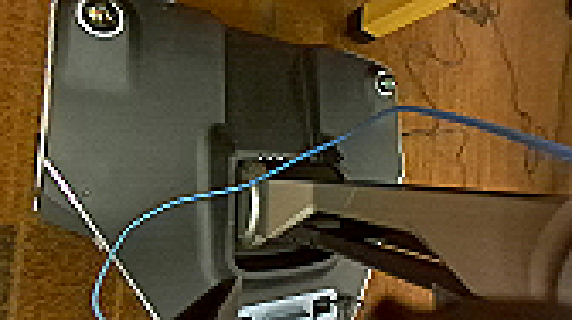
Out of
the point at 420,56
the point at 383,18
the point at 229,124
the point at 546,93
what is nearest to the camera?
the point at 229,124

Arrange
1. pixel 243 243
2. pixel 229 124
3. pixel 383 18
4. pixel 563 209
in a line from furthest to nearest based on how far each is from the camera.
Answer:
1. pixel 383 18
2. pixel 229 124
3. pixel 243 243
4. pixel 563 209

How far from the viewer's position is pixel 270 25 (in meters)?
0.867

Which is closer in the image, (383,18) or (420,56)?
(383,18)

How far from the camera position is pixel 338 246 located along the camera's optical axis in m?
0.313

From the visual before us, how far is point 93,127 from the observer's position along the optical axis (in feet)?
1.348

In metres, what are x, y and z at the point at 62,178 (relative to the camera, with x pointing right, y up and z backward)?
(-0.279, -0.023, -0.386)

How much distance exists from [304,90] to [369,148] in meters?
0.179

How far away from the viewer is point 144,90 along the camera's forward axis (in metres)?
0.446

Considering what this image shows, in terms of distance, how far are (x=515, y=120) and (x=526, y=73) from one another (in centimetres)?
29.9

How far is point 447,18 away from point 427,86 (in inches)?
13.96

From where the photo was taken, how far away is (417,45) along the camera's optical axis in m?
1.214

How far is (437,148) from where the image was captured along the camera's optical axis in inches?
49.15

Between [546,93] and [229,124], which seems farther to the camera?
[546,93]

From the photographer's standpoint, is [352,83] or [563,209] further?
[352,83]

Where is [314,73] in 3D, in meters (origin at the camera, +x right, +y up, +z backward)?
(0.056, 0.168, -0.597)

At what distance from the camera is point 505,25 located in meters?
1.565

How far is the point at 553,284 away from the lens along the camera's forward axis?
14.9 cm

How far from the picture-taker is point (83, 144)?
15.82 inches

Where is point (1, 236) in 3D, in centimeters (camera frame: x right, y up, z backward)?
(-53.6, -14.5, -58.1)

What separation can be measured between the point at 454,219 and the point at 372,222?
6.9 cm

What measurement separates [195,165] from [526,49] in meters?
1.963

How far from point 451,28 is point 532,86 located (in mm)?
742
